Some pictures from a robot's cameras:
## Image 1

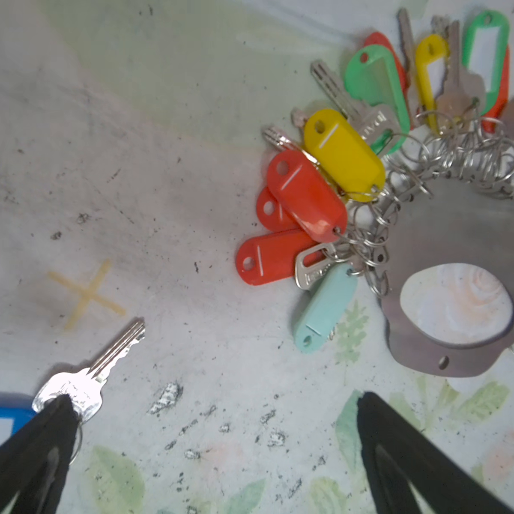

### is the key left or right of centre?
left

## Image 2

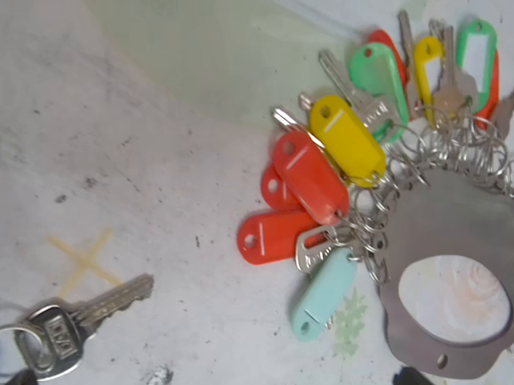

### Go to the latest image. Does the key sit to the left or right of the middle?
right

